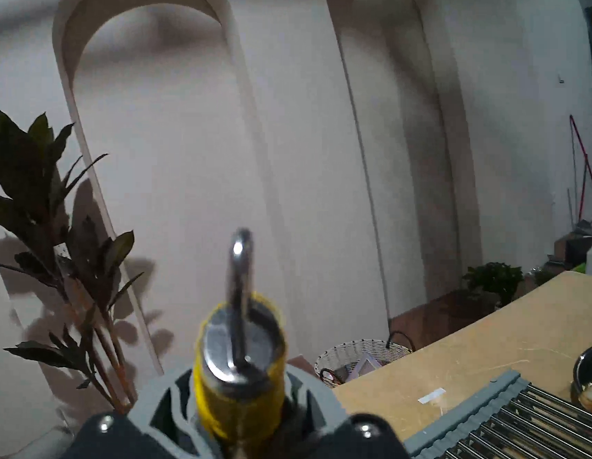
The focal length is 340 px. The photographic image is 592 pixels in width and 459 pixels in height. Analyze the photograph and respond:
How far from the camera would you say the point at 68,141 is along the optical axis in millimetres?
1242

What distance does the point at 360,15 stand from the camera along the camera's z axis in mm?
1961

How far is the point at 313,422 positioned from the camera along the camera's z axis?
0.084 metres

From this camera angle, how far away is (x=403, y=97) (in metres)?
2.114

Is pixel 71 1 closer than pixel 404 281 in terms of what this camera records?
Yes

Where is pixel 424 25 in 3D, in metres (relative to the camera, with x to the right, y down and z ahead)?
(0.827, -1.292, 2.118)

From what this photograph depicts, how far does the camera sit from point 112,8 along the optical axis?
143.1 centimetres

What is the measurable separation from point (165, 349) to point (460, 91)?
2.267 meters

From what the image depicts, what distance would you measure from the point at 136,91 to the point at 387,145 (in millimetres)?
1428

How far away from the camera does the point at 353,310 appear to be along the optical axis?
1.889 metres

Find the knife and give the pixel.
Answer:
(242, 405)

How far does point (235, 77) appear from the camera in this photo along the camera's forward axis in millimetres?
1697

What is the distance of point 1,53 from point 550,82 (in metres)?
3.854

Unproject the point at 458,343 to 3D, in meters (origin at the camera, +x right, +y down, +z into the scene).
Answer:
(0.289, 0.194, 0.585)

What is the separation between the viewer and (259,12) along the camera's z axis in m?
1.534

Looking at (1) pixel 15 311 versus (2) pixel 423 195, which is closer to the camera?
(1) pixel 15 311

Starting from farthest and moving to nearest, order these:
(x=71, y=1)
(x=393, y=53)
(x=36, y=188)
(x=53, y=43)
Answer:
1. (x=393, y=53)
2. (x=71, y=1)
3. (x=53, y=43)
4. (x=36, y=188)

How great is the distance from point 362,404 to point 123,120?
1578 millimetres
